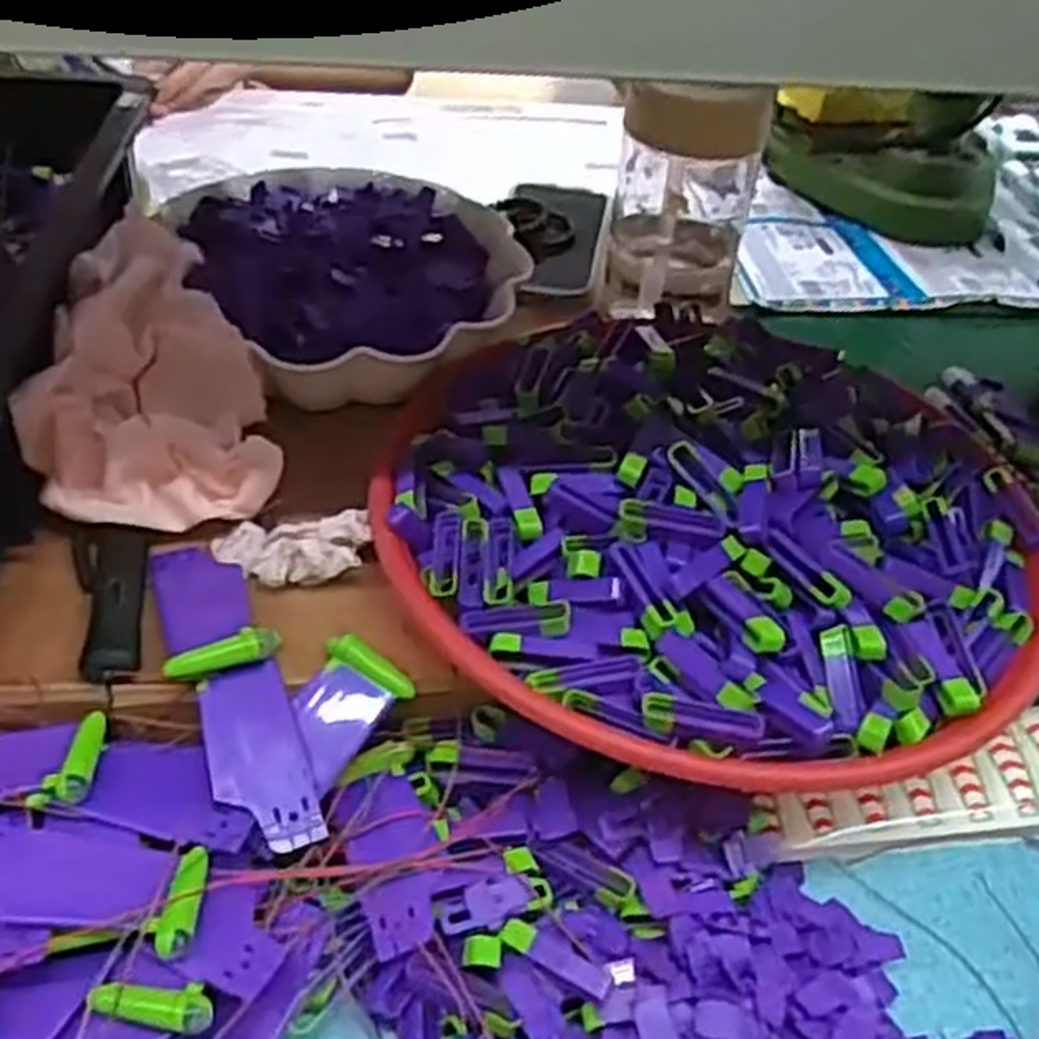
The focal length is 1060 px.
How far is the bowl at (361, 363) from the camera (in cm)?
61.5
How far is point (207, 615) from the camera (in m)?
0.454
